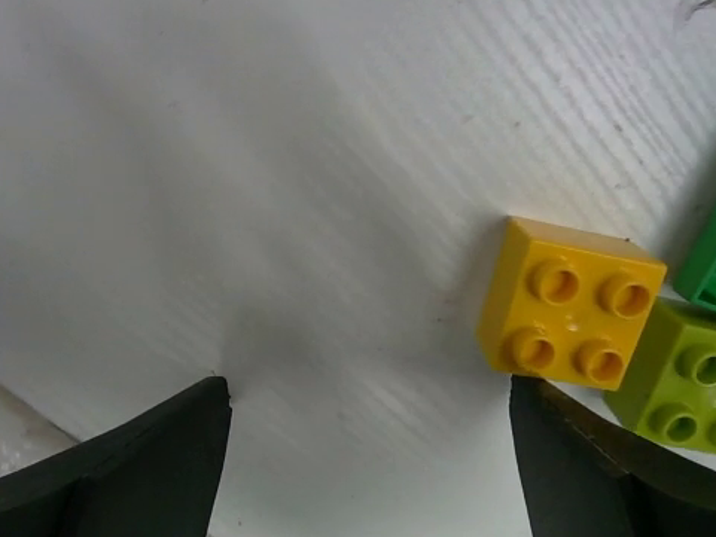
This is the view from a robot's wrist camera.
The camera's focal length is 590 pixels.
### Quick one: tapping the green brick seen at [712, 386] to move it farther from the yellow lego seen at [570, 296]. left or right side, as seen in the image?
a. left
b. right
a. left

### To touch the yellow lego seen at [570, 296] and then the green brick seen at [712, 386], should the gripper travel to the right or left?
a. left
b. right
b. right

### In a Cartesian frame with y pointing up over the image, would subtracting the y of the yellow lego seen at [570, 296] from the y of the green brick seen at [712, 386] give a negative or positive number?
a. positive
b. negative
b. negative

